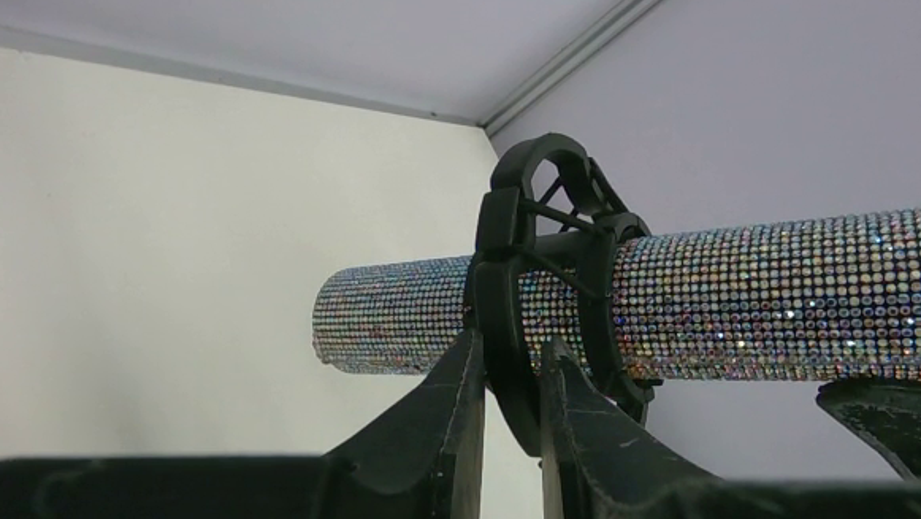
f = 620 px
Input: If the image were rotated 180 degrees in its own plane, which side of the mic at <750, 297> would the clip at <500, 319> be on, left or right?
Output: right
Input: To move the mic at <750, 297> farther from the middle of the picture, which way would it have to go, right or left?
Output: right
